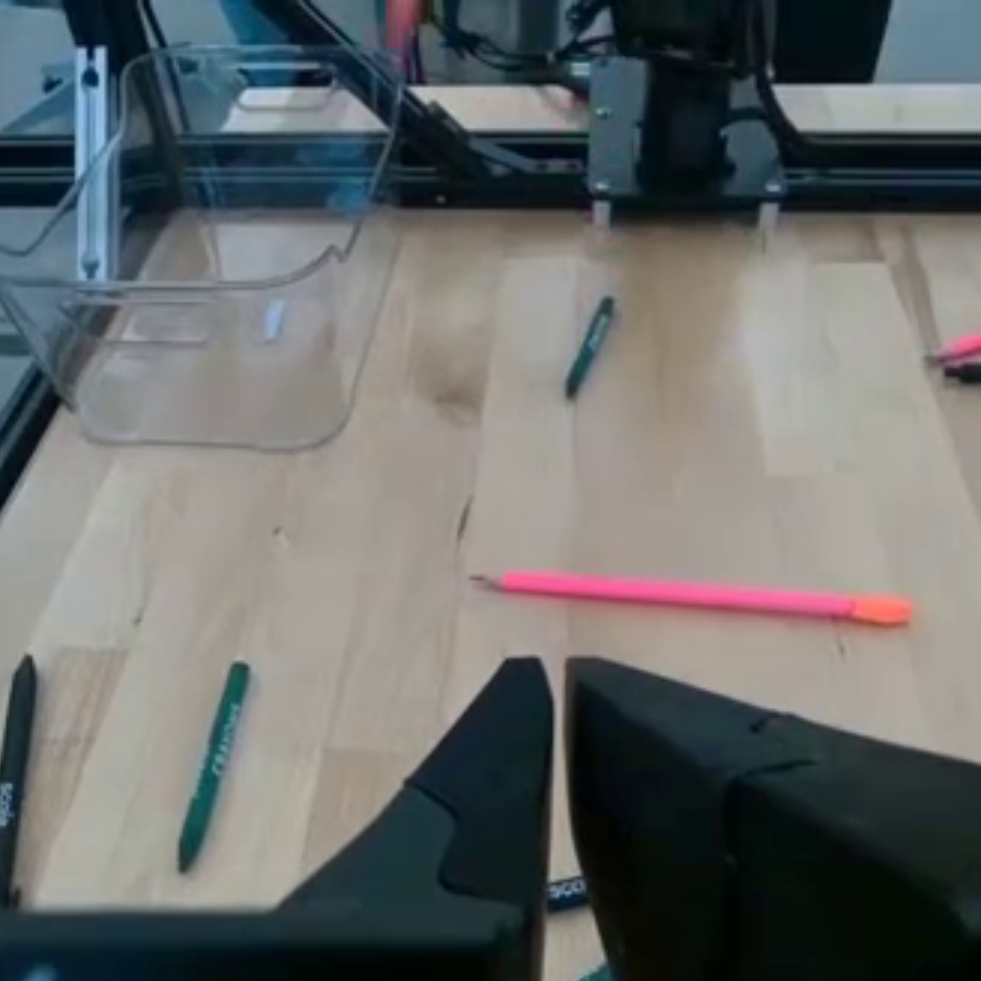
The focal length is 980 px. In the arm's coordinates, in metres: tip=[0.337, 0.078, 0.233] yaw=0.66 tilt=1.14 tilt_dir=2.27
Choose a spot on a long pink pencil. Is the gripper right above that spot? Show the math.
Long pink pencil: pixel (656, 593)
Where the gripper would land: below the picture
Error right in the picture ≈ 0.051 m
Error up in the picture ≈ 0.221 m
Picture right, in the arm's axes = (cos(yaw), sin(yaw)) = (cos(0.66), sin(0.66)) = (0.790, 0.613)
Picture up, in the arm's axes = (-sin(yaw), cos(yaw)) = (-0.613, 0.790)
Move = error right * picture right + error up * picture up = 0.051 * (0.790, 0.613) + 0.221 * (-0.613, 0.790) = (-0.095, 0.206) m
Target = tip + move = (0.337, 0.078) + (-0.095, 0.206) = (0.242, 0.284) m
Distance to move = sqrt((-0.095)^2 + 0.206^2) = 0.227 m
Lined up (within 0.02 m)? 0.227 >= 0.02, so no
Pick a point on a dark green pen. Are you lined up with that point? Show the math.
Dark green pen: pixel (237, 668)
Where the gripper would land: below the picture
Error right in the picture ≈ -0.128 m
Error up in the picture ≈ 0.186 m
Picture right, in the arm's axes = (cos(yaw), sin(yaw)) = (cos(0.66), sin(0.66)) = (0.790, 0.613)
Picture up, in the arm's axes = (-sin(yaw), cos(yaw)) = (-0.613, 0.790)
Move = error right * picture right + error up * picture up = -0.128 * (0.790, 0.613) + 0.186 * (-0.613, 0.790) = (-0.215, 0.068) m
Target = tip + move = (0.337, 0.078) + (-0.215, 0.068) = (0.122, 0.146) m
Distance to move = sqrt((-0.215)^2 + 0.068^2) = 0.225 m
Lined up (within 0.02 m)? 0.225 >= 0.02, so no
